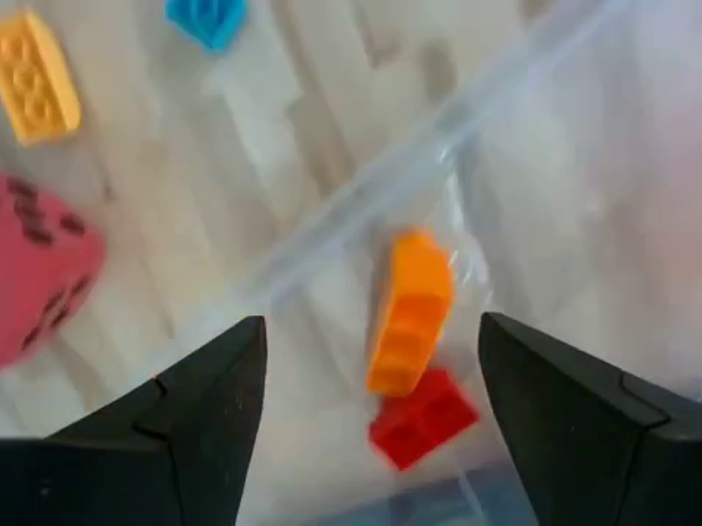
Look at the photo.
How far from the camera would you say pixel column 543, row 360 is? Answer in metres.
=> 0.081
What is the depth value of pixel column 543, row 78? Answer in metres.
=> 0.278
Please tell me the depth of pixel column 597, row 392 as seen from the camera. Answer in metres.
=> 0.069
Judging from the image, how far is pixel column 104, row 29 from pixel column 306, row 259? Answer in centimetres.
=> 17.7
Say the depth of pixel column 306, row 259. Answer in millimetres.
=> 302
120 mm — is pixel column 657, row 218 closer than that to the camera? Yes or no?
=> no
